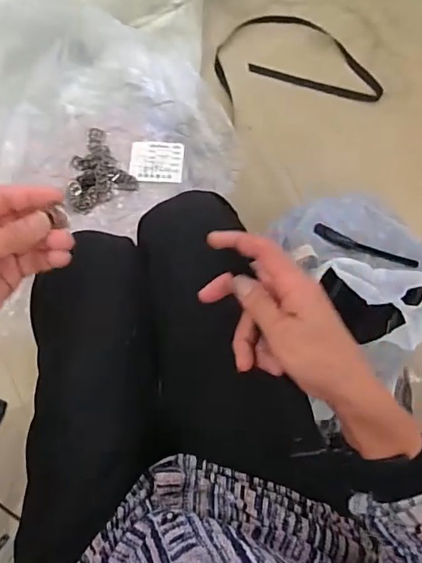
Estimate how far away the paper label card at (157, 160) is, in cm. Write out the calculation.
Edge pixels: (129, 162), (184, 162)
Physical size ≈ 7.6 cm
Apparent size = 184 - 129 = 55 px
Focal length ≈ 470 px
Depth = focal length × physical size / apparent size = 470 × 7.6 / 55 = 64.9 cm
